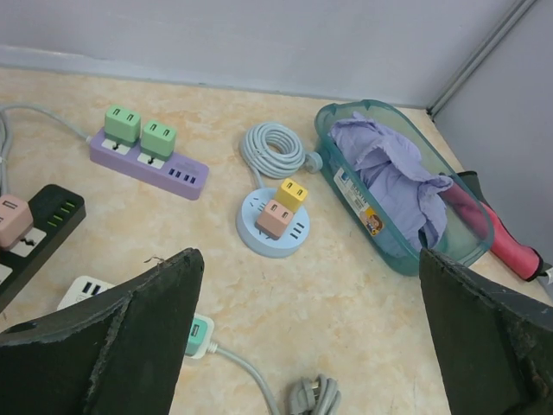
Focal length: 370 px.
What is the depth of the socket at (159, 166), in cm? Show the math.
Actual span ≈ 16.1 cm
Edge pixels: (90, 140), (204, 184)
Apparent span = √((204 - 90)² + (184 - 140)²) = 122 px
Depth = focal length × actual span / apparent span = 370 × 16.1 / 122 = 48.8 cm
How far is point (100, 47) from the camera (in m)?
0.606
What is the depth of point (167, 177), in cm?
52.2
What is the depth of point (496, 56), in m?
0.913
